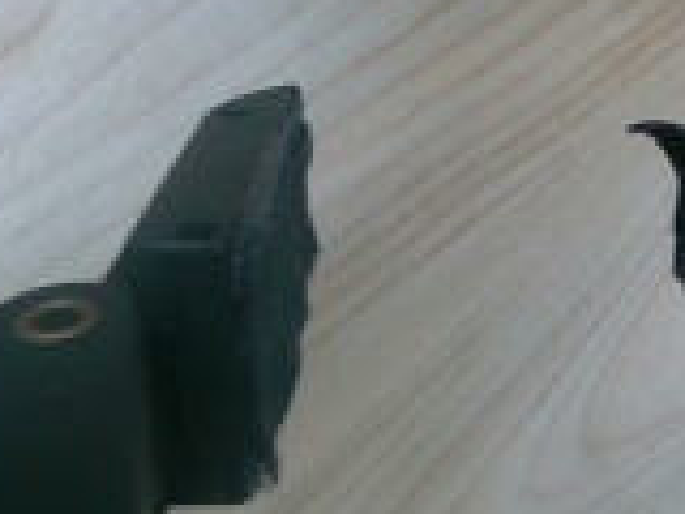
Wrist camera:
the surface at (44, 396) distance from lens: 70 millimetres
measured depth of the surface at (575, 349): 181 millimetres
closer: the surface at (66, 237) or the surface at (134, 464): The surface at (134, 464)
